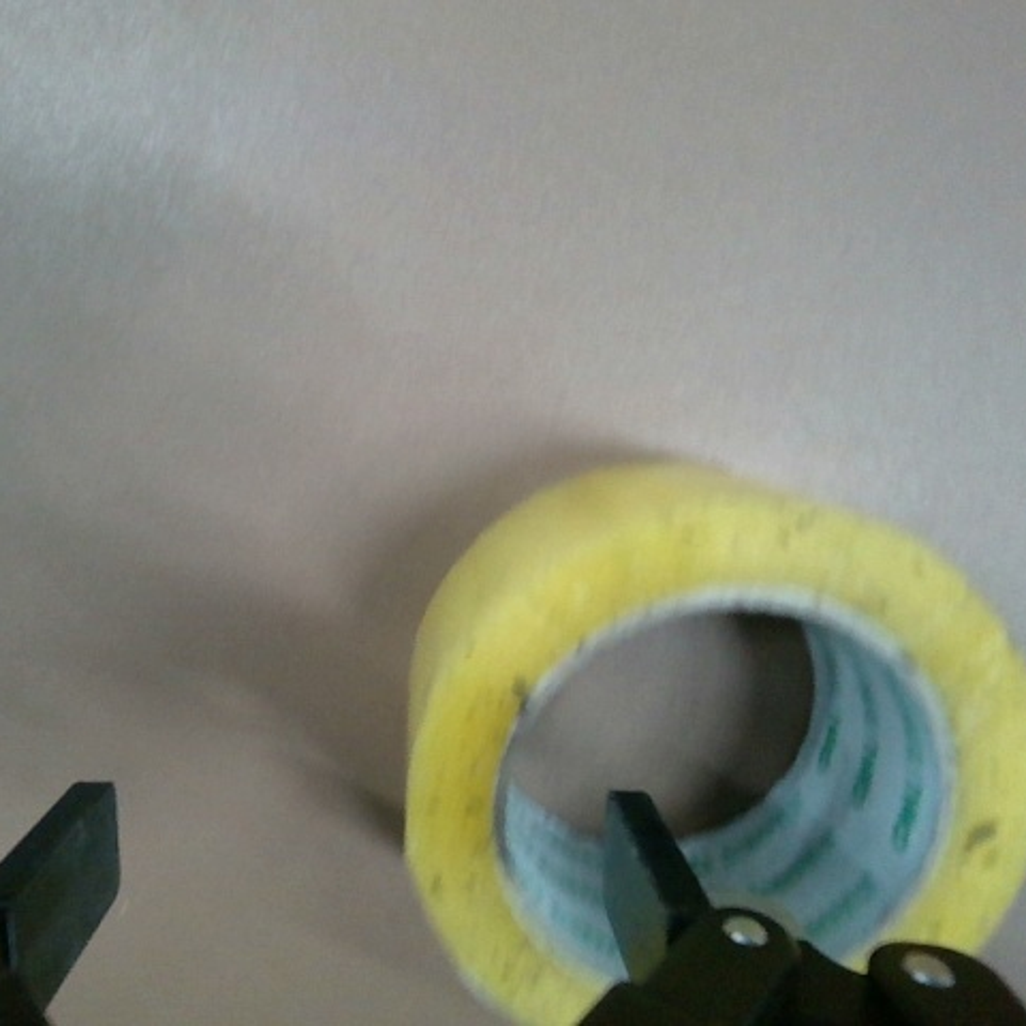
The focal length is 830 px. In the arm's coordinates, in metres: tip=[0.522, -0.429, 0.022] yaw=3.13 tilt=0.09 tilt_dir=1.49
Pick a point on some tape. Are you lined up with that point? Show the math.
Tape: pixel (900, 828)
Spot straight below the gripper: (370, 771)
Offset right in the image ≈ 0.103 m
Offset up in the image ≈ 0.003 m
Image right, in the arm's axes = (cos(yaw), sin(yaw)) = (cos(3.13), sin(3.13)) = (-1.000, 0.012)
Image up, in the arm's axes = (-sin(yaw), cos(yaw)) = (-0.012, -1.000)
Move = offset right · image right + offset up · image up = 0.103 · (-1.000, 0.012) + 0.003 · (-0.012, -1.000) = (-0.103, -0.002) m
Goal = tip + move = (0.522, -0.429) + (-0.103, -0.002) = (0.419, -0.431) m
Distance to move = √((-0.103)² + (-0.002)²) = 0.103 m
Lined up (within 0.02 m)? 0.103 ≥ 0.02, so no
